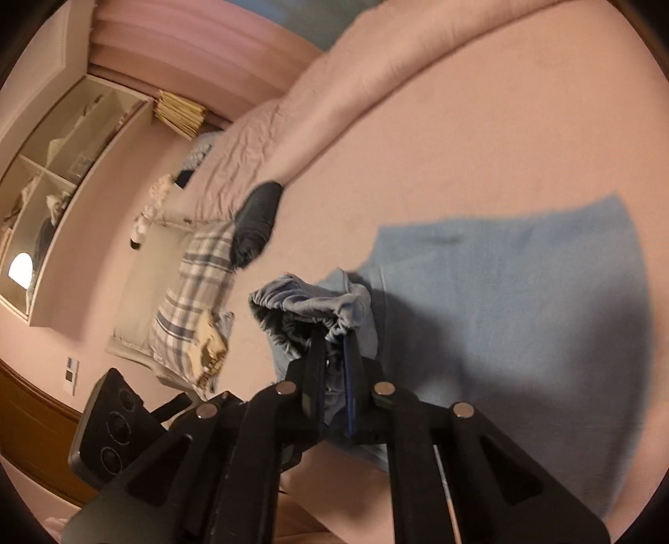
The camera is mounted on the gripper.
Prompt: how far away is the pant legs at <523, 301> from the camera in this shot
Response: 14.2 centimeters

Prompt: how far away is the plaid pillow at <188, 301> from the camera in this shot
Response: 84.2 centimeters

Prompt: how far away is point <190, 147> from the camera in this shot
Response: 146.4 centimeters

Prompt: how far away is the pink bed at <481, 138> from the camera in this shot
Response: 21.9 centimeters

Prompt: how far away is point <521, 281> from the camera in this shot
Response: 14.7 centimeters

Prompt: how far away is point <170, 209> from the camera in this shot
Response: 124.3 centimeters

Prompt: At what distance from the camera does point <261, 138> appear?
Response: 103.2 centimeters

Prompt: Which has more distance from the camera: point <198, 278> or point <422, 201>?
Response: point <198, 278>

